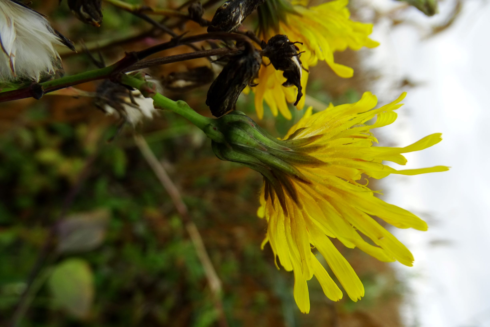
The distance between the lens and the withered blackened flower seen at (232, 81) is 1.9 inches.
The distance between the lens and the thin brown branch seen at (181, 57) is 1.9 inches.
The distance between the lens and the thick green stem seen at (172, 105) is 1.9 inches.
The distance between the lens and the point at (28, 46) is 1.9 inches.
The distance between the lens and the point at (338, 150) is 2.2 inches.
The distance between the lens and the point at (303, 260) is 2.2 inches.
